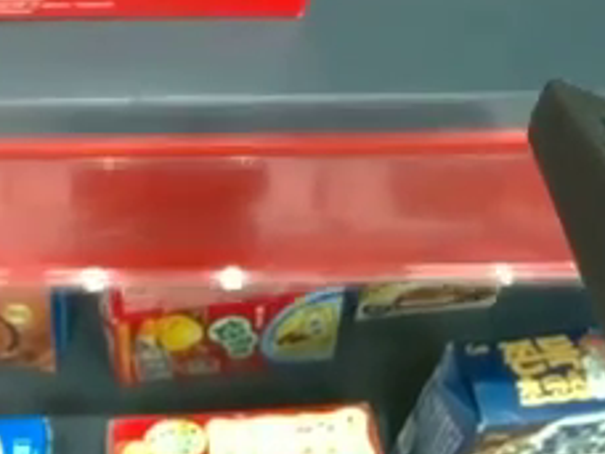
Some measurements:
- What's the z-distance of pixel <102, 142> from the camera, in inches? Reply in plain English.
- Measured from the camera, pixel <102, 142> is 8.0 inches away.
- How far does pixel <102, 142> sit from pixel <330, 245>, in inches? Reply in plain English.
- Pixel <102, 142> lies at a distance from pixel <330, 245> of about 2.5 inches.
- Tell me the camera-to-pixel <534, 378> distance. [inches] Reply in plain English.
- Pixel <534, 378> has a depth from the camera of 18.0 inches.
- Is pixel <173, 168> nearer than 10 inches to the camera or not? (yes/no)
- Yes
